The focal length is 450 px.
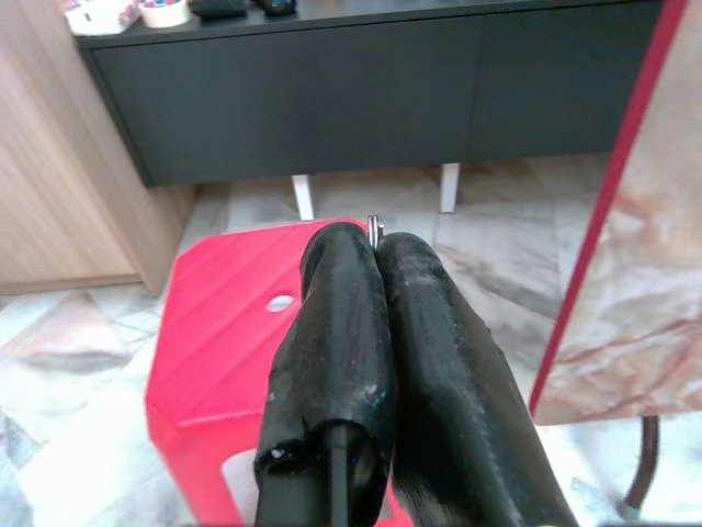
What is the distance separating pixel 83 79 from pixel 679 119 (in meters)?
0.989

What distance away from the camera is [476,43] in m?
0.878

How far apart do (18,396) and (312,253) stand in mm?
1151

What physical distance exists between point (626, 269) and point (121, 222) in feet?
3.133

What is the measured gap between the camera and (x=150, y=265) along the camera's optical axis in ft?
3.577

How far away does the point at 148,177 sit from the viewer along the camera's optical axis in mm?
1071

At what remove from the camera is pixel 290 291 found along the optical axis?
0.495 meters

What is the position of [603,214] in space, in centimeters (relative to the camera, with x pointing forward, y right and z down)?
(35.5, 20.7, -3.1)

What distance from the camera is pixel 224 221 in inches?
52.35

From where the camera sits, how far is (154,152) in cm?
102.3

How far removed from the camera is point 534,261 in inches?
43.59

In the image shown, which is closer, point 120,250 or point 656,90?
point 656,90

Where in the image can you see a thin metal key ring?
(373, 227)

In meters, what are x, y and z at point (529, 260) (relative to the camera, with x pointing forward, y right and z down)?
(1.112, 0.456, 0.018)

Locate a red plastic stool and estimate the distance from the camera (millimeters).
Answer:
(236, 342), 445 millimeters

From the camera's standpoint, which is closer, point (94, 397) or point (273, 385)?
point (273, 385)

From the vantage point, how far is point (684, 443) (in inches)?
30.43

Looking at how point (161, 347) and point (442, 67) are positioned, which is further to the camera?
point (442, 67)

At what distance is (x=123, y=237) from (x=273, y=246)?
59.3cm
